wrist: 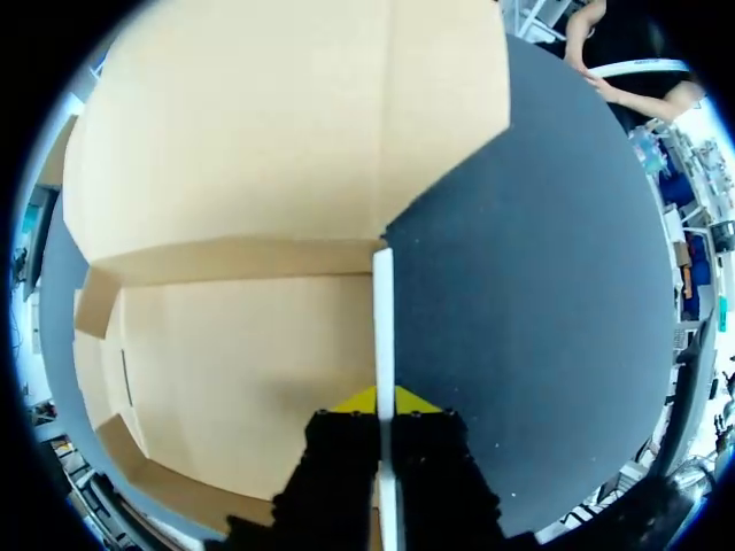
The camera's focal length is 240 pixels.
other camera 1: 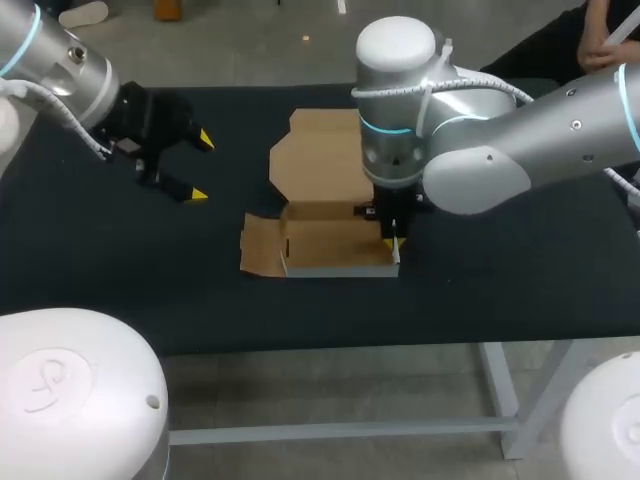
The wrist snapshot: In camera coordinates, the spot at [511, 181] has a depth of 13 centimetres.
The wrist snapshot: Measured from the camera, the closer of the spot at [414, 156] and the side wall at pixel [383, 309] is the side wall at pixel [383, 309].
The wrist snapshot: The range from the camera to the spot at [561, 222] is 13 centimetres.
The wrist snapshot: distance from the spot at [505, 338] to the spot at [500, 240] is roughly 5 centimetres
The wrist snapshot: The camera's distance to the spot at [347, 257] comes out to 10 centimetres.
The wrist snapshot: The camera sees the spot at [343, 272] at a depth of 11 centimetres.
